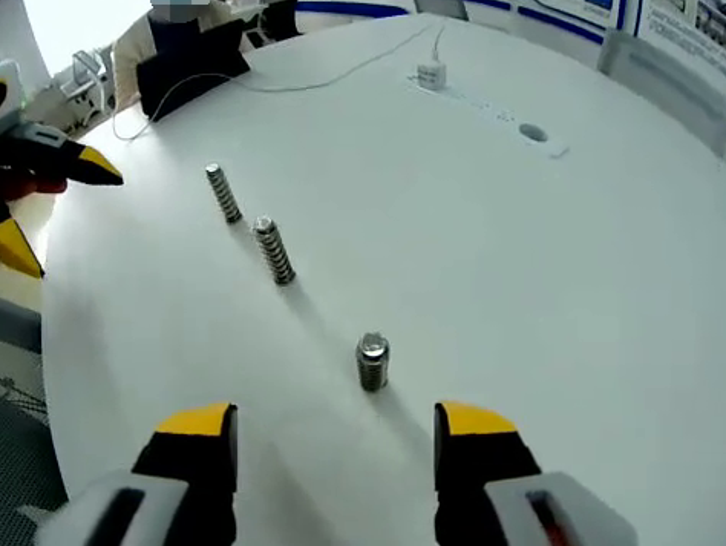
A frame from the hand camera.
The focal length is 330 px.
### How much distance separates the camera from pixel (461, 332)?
approximately 19.8cm

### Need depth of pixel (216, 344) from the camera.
approximately 19.9cm

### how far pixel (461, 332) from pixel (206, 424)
approximately 15.9cm

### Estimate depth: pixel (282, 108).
approximately 39.6cm

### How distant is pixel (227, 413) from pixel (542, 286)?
approximately 21.8cm

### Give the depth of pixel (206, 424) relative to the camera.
approximately 8.8cm

